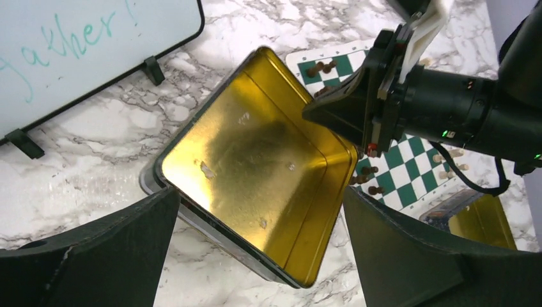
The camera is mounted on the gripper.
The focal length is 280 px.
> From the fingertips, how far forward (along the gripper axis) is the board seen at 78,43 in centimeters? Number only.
17.5
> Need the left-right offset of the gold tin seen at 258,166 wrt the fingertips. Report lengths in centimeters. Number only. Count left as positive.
+0.8
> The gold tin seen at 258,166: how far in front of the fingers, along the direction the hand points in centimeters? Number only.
10.6
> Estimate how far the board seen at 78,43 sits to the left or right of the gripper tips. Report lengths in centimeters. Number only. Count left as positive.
+18.1
